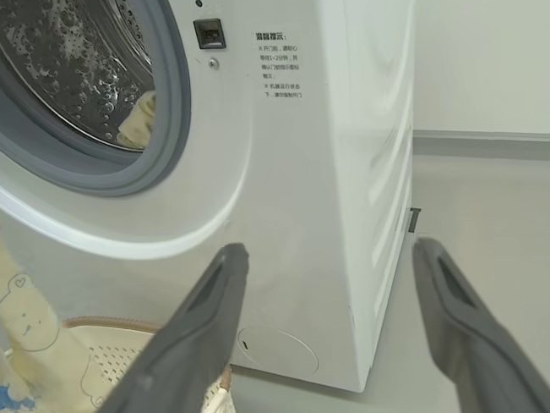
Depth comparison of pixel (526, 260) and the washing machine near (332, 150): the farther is pixel (526, 260).
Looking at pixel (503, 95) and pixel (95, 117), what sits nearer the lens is pixel (95, 117).
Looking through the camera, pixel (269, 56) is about 296 mm away.
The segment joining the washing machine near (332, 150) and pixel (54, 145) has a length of 372 mm.
